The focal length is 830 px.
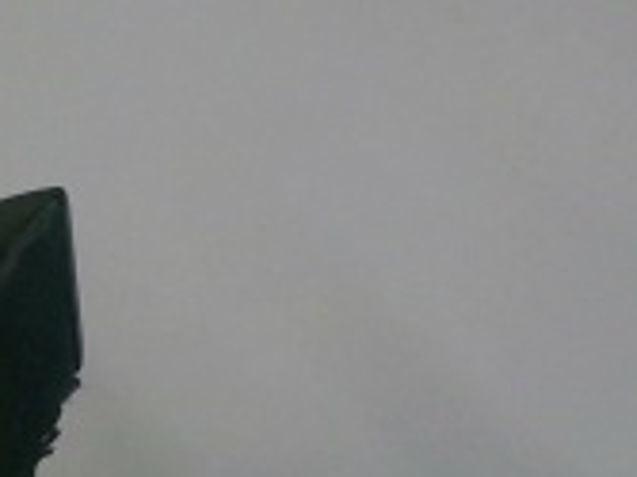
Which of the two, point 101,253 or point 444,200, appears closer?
point 101,253

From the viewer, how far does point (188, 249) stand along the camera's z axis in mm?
210

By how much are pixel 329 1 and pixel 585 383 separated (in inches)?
6.72

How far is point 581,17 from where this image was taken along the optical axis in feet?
1.15

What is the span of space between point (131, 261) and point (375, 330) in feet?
0.20

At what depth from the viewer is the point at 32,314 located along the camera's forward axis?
83 mm

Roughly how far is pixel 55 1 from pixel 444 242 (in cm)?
14.7

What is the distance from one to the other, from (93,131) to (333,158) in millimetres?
69

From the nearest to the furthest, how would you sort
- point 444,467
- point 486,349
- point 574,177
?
point 444,467 < point 486,349 < point 574,177

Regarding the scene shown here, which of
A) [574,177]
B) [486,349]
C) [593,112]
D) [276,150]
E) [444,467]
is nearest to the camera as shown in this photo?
[444,467]

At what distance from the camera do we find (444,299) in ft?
0.72

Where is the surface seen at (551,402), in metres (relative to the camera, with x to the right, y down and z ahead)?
(0.057, 0.040, 0.204)

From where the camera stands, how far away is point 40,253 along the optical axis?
0.282ft

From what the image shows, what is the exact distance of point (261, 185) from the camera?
231 mm

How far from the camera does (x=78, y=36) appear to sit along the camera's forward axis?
257 millimetres

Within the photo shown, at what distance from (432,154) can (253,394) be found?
0.354ft

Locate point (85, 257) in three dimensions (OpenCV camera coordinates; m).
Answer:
(-0.055, 0.004, 0.200)

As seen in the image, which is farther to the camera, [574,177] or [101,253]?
[574,177]

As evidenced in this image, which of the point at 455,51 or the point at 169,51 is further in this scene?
the point at 455,51

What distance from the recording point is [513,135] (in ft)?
0.91

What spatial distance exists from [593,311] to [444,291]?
1.72 inches

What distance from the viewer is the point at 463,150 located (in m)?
0.26

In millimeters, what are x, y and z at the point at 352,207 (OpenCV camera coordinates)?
(10, -9, 234)
